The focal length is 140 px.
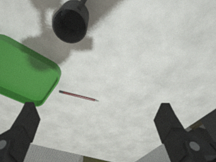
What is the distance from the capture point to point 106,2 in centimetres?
31.7

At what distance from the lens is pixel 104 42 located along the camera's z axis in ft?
1.230

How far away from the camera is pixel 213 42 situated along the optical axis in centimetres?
39.5

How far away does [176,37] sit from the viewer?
1.247 ft

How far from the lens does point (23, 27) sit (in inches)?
13.24

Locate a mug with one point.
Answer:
(71, 19)

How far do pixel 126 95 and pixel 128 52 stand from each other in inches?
6.27

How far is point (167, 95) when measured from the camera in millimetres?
508

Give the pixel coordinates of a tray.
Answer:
(16, 70)

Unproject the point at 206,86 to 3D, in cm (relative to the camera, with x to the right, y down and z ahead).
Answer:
(31.2, 1.6, 48.9)

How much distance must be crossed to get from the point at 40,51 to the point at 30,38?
0.039 metres

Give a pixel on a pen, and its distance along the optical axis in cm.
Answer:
(78, 96), 48.0 cm

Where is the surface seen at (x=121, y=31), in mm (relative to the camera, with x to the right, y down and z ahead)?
(33, -123, 360)

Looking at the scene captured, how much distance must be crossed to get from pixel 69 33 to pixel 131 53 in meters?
0.176

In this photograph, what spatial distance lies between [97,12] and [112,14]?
0.034m

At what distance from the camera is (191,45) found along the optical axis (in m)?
0.396

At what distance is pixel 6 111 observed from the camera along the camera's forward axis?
522 millimetres
